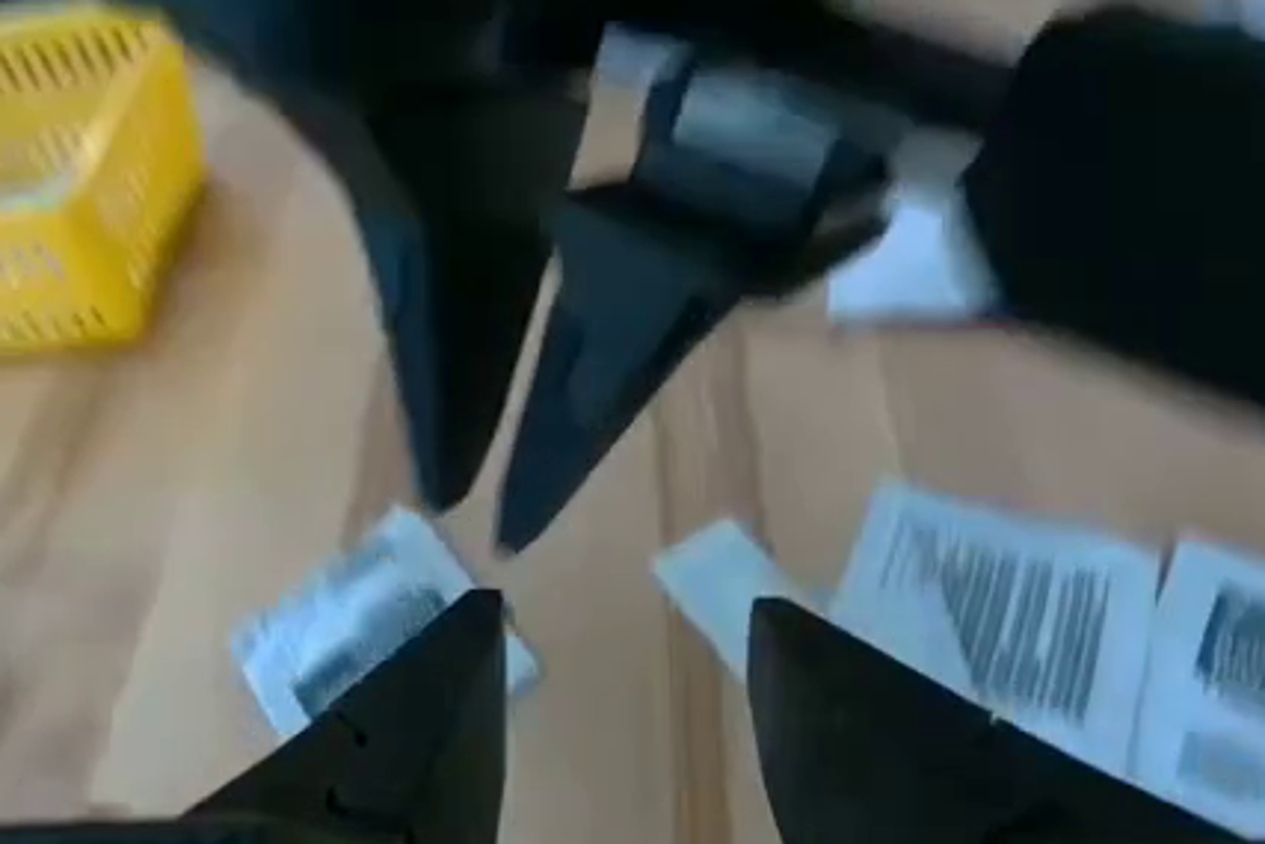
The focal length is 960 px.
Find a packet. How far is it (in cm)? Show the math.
Pixel: (368, 614)
Opposite edges: (253, 692), (440, 538)
Apparent size = √((440 - 253)² + (692 - 538)²) = 242 px
Actual size ≈ 5.2 cm
Depth = focal length · actual size / apparent size = 960 · 5.2 / 242 = 20.6 cm
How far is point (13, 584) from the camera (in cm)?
23.5
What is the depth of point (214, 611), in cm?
22.0
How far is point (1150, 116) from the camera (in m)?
0.08
